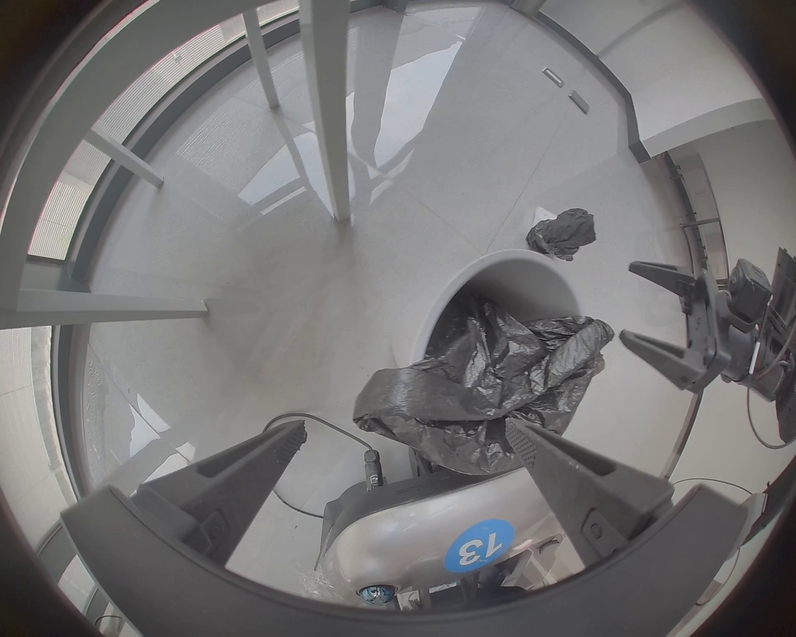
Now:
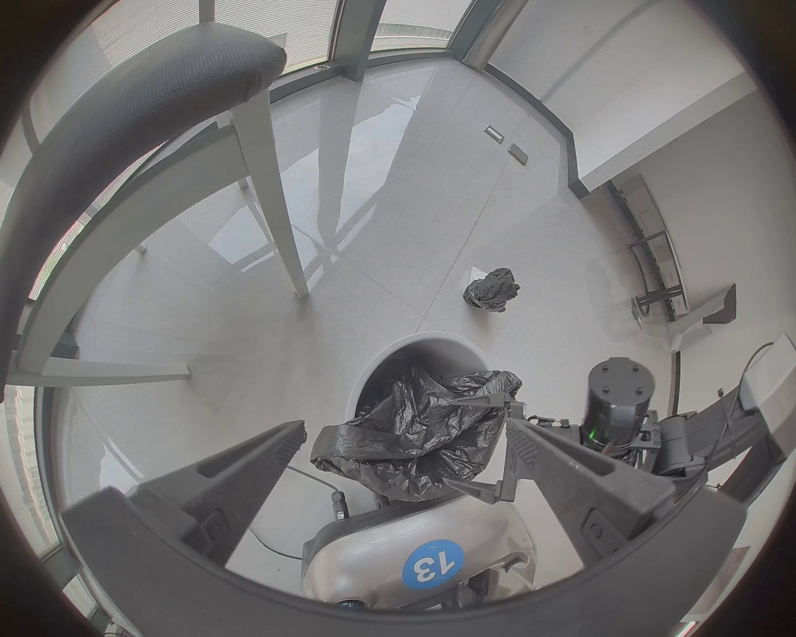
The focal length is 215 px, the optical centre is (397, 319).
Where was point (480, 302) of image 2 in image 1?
[548, 245]
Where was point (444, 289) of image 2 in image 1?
[506, 227]
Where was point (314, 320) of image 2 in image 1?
[356, 249]
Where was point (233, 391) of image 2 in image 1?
[258, 330]
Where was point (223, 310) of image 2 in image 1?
[249, 238]
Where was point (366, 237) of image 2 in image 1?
[419, 160]
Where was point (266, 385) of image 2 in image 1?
[297, 324]
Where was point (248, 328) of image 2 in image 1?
[278, 257]
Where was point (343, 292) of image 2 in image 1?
[392, 218]
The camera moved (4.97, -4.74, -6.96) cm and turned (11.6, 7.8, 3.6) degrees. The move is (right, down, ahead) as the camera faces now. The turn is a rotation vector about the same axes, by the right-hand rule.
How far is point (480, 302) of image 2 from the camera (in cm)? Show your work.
Same point in image 1: (548, 245)
Lens distortion: too large to triangulate
Estimated depth ≈ 51.8 cm
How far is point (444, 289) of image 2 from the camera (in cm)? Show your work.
Same point in image 1: (506, 227)
Lens distortion: too large to triangulate
Estimated depth ≈ 57.4 cm
